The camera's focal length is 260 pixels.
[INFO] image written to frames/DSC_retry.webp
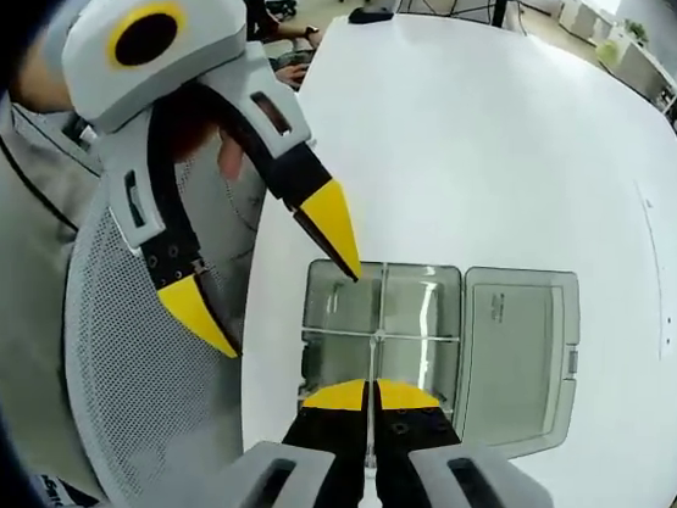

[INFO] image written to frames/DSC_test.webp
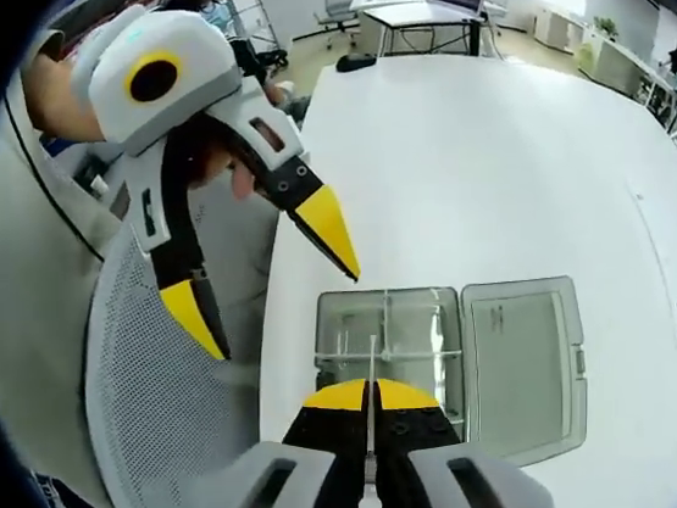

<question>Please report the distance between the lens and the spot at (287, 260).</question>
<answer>29.8 cm</answer>
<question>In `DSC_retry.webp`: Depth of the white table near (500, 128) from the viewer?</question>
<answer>25.8 cm</answer>
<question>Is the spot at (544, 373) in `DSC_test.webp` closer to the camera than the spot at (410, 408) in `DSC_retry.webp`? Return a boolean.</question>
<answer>False</answer>
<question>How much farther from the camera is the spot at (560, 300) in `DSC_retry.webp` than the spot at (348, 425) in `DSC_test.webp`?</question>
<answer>9.6 cm</answer>
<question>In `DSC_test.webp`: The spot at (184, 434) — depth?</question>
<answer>19.8 cm</answer>
